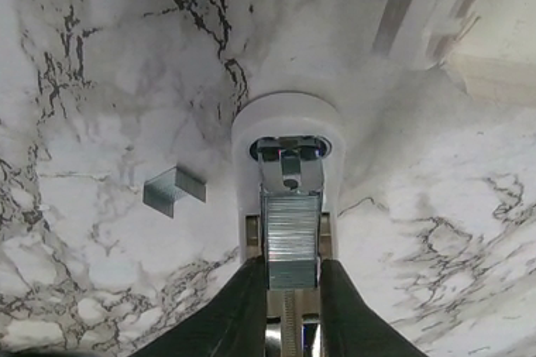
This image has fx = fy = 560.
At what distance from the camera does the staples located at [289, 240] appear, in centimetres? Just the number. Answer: 14
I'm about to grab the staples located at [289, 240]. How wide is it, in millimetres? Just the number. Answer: 13
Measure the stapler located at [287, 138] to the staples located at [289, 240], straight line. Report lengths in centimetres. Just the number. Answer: 3
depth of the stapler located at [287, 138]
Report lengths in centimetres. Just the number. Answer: 13
